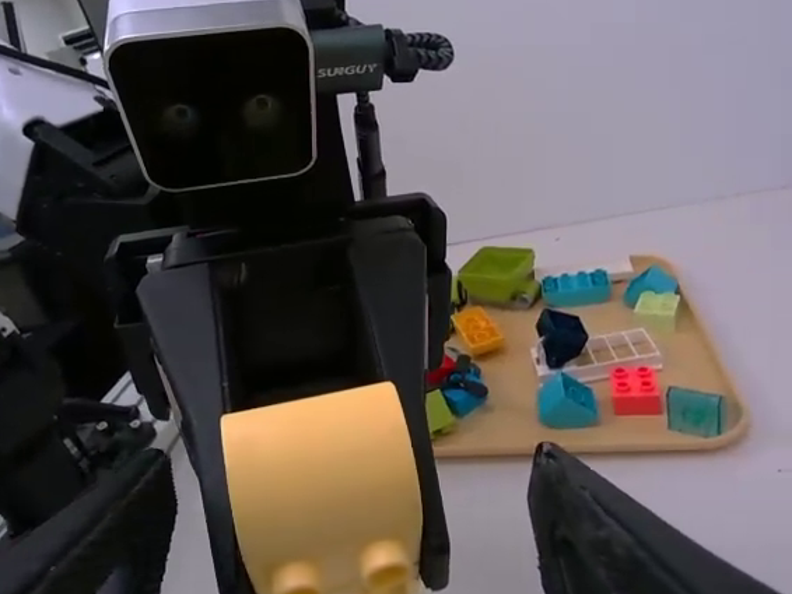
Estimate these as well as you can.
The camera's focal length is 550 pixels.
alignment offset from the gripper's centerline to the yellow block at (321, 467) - left by 5 mm; up by 4 mm
